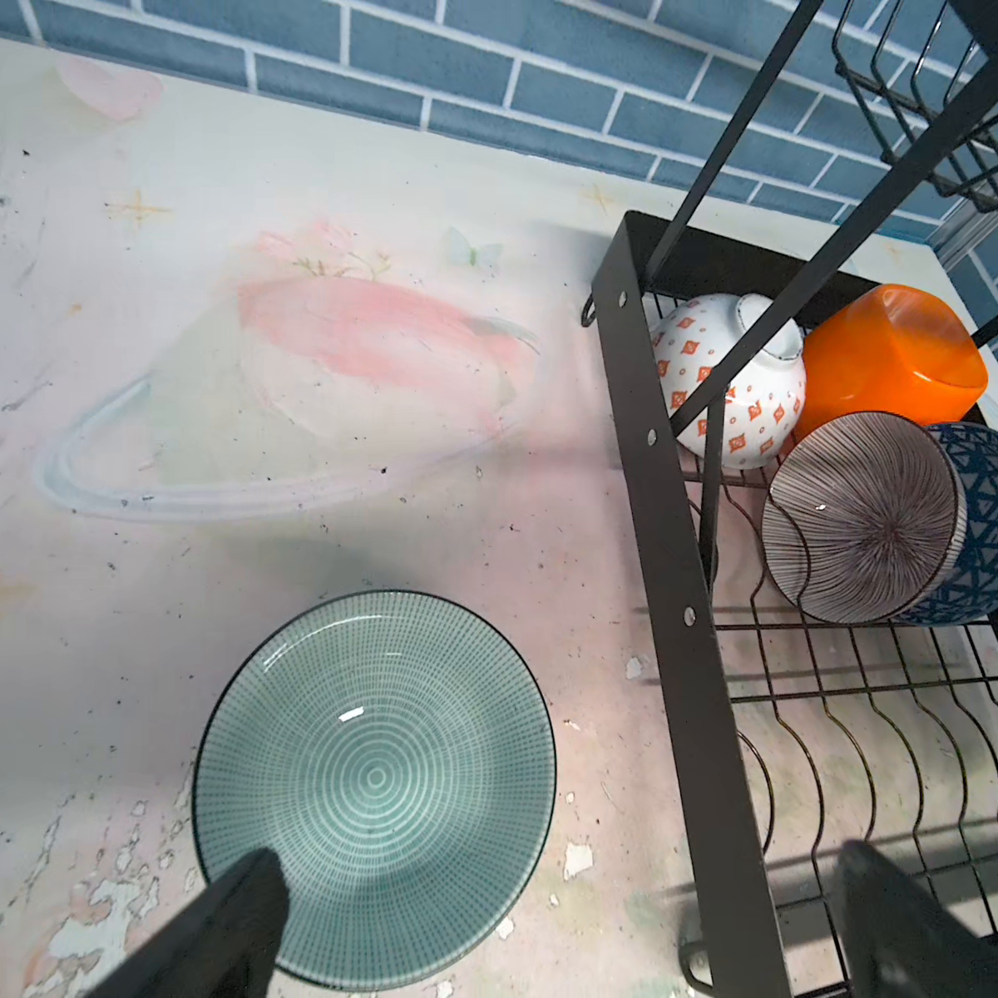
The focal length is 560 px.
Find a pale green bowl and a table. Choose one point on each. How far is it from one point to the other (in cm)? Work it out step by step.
Pale green bowl: at (372, 778), depth ≈ 22.2 cm
Table: at (35, 433), depth ≈ 25.7 cm
Difference across the image ≈ 21.4 cm
Depth difference = 25.7 − 22.2 = 3.5 cm
Distance = √(difference across the image² + depth difference²) = √(21.4² + 3.5²) = 21.7 cm
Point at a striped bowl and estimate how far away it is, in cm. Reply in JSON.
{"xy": [856, 518], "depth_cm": 35.9}
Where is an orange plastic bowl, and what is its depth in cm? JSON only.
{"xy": [891, 354], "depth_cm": 34.6}
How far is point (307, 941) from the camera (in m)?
0.17
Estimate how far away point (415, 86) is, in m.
0.44
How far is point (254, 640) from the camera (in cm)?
25.3
